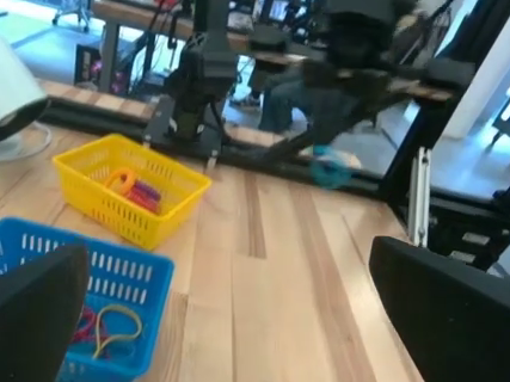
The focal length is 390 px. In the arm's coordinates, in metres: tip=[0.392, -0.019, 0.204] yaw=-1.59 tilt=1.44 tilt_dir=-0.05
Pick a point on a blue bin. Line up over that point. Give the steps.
Blue bin: at (130, 273)
Spot straight below the gripper: below the image
Error right in the image: about -0.036 m
Error up in the image: about 0.176 m
Image right, in the arm's axes = (cos(yaw), sin(yaw)) = (cos(-1.59), sin(-1.59)) = (-0.019, -1.000)
Image up, in the arm's axes = (-sin(yaw), cos(yaw)) = (1.000, -0.019)
Move = error right * image right + error up * image up = -0.036 * (-0.019, -1.000) + 0.176 * (1.000, -0.019) = (0.177, 0.033) m
Target = tip + move = (0.392, -0.019) + (0.177, 0.033) = (0.569, 0.014) m
Distance to move = sqrt(0.177^2 + 0.033^2) = 0.180 m
Lined up already (within 0.02 m)? 0.180 >= 0.02, so no
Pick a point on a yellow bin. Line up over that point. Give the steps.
Yellow bin: at (143, 160)
Spot straight below the gripper: below the image
Error right in the image: about -0.053 m
Error up in the image: about 0.373 m
Image right, in the arm's axes = (cos(yaw), sin(yaw)) = (cos(-1.59), sin(-1.59)) = (-0.019, -1.000)
Image up, in the arm's axes = (-sin(yaw), cos(yaw)) = (1.000, -0.019)
Move = error right * image right + error up * image up = -0.053 * (-0.019, -1.000) + 0.373 * (1.000, -0.019) = (0.374, 0.046) m
Target = tip + move = (0.392, -0.019) + (0.374, 0.046) = (0.766, 0.027) m
Distance to move = sqrt(0.374^2 + 0.046^2) = 0.377 m
Lined up already (within 0.02 m)? 0.377 >= 0.02, so no
